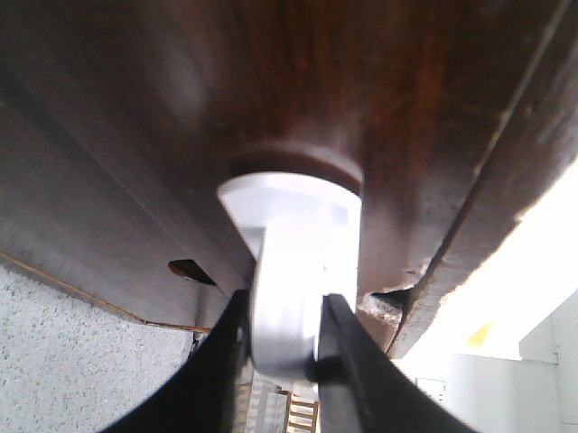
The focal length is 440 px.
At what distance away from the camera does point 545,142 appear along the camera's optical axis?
81 millimetres

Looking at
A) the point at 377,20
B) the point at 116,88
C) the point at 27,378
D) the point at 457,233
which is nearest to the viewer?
the point at 377,20

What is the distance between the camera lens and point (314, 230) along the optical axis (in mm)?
104

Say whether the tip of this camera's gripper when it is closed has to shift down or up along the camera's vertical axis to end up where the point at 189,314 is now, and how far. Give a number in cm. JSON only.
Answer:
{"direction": "down", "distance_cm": 3.8}

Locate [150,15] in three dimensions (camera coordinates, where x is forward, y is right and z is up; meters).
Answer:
(0.067, -0.021, 0.027)

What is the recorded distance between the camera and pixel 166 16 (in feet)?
0.219

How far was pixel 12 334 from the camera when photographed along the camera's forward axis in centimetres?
23.5

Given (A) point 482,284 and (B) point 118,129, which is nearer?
(B) point 118,129

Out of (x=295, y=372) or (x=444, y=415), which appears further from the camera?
(x=295, y=372)

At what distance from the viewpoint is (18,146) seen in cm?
10.6

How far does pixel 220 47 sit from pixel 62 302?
251 millimetres

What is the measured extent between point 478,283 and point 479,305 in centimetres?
3.2

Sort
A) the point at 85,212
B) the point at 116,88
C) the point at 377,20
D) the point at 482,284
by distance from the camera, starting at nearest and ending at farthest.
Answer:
the point at 377,20 < the point at 116,88 < the point at 85,212 < the point at 482,284

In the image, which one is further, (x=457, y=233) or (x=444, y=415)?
(x=457, y=233)

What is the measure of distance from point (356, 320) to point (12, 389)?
0.744ft

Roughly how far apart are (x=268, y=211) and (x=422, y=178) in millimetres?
35

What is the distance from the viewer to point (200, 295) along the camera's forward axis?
0.226 metres

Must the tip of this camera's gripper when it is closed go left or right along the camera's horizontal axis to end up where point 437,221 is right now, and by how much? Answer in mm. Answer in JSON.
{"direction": "right", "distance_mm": 38}

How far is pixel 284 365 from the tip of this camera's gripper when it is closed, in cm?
2.1

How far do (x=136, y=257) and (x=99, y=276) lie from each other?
0.154ft

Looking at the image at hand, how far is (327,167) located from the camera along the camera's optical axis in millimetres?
96

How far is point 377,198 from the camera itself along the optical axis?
10.6 centimetres

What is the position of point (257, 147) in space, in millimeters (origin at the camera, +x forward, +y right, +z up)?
(93, -7, 11)

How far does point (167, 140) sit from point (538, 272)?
0.404ft

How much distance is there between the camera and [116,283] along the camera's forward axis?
217 millimetres

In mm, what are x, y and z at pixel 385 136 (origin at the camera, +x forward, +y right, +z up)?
(84, 18, 12)

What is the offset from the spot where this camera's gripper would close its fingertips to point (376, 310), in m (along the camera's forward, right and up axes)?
(0.103, 0.043, -0.022)
